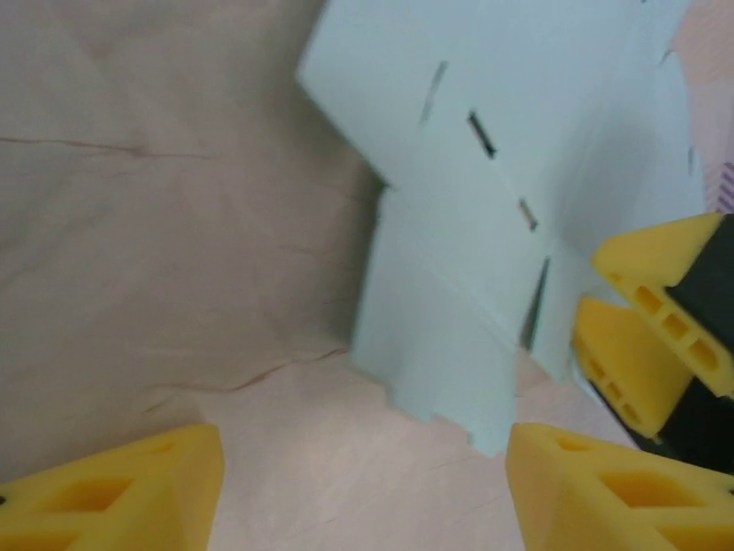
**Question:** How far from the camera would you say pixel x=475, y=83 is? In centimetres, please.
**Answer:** Somewhere near 13.8 centimetres.

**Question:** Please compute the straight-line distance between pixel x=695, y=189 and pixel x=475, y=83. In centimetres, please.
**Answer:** Estimated: 30.5 centimetres.

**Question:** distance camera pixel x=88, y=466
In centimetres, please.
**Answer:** I'd estimate 7.2 centimetres.

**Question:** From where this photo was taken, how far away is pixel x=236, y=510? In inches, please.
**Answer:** About 4.1 inches from the camera.

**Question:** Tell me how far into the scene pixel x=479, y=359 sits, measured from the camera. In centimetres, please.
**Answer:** 15.4 centimetres, roughly.

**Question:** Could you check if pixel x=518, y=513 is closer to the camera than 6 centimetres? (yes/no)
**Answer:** no

